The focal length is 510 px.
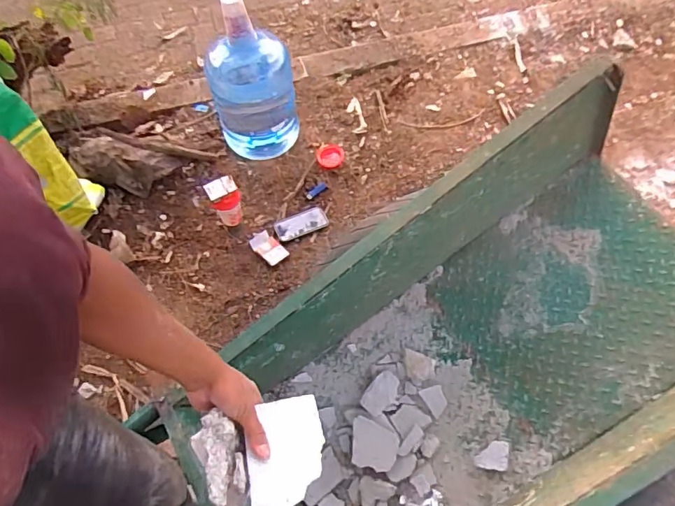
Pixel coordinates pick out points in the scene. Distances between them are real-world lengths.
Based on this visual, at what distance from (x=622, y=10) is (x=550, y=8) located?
11.22 inches

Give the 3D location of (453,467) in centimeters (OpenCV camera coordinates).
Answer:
(25.0, 46.2, 108.7)

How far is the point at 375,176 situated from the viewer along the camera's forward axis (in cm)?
174.2

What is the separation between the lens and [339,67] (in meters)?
2.00

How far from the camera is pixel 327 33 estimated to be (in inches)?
91.57

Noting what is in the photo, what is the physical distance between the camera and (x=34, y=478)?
567mm

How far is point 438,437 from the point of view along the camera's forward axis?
1.11 m

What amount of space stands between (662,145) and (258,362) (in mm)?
1574

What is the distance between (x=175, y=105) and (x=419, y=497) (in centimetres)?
166.2

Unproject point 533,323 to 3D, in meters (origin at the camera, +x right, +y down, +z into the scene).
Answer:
(0.426, 0.153, 1.098)

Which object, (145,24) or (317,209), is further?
(145,24)

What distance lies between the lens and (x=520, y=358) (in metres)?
1.09

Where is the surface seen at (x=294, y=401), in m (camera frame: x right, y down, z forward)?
(-0.059, 0.205, 0.697)

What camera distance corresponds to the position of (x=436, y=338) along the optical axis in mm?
1171

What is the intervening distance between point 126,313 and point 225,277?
1008 millimetres

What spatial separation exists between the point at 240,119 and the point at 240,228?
38.3cm

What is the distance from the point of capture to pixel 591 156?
114.5 cm

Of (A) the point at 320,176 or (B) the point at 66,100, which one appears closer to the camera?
(A) the point at 320,176

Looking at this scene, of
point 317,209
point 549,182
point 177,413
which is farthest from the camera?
point 317,209

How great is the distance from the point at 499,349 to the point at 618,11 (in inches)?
67.03

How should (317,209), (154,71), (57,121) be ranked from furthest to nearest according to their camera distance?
(154,71) → (57,121) → (317,209)

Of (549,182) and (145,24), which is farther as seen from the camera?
(145,24)

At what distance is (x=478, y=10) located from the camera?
2.33m
